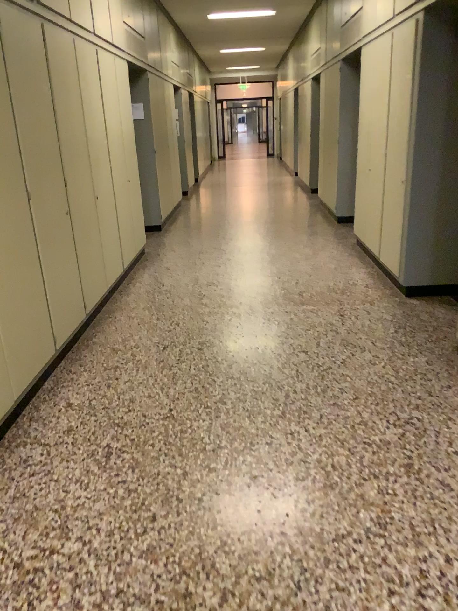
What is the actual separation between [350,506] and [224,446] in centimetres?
68

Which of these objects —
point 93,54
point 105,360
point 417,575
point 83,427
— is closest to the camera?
point 417,575

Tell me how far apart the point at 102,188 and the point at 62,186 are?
0.97 metres

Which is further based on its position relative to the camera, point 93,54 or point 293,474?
point 93,54

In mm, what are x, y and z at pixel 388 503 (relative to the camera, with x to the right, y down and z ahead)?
(656, 835, 2061)

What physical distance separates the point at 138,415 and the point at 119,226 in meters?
2.58

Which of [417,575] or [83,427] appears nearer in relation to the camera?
[417,575]

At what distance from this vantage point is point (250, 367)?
3264 millimetres

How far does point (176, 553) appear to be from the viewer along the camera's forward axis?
188 cm

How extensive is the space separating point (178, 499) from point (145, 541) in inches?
10.0

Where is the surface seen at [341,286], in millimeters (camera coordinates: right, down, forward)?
(1053, -115, 4699)

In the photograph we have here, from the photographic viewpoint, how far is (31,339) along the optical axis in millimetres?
2863

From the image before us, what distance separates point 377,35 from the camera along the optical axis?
15.2ft

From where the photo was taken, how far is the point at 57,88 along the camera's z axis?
11.0 ft

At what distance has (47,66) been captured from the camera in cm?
321

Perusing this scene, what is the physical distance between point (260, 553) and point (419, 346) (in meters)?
2.07

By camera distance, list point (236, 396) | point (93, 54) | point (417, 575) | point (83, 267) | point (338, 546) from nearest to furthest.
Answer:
point (417, 575), point (338, 546), point (236, 396), point (83, 267), point (93, 54)

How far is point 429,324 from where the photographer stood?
377 centimetres

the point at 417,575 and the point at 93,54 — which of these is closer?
the point at 417,575

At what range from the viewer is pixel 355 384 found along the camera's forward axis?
3000mm

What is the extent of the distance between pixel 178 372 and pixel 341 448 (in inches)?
47.7

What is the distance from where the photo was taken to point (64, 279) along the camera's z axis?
3.42m

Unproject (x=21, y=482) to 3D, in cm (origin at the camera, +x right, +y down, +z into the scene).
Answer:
(-94, 83, 230)
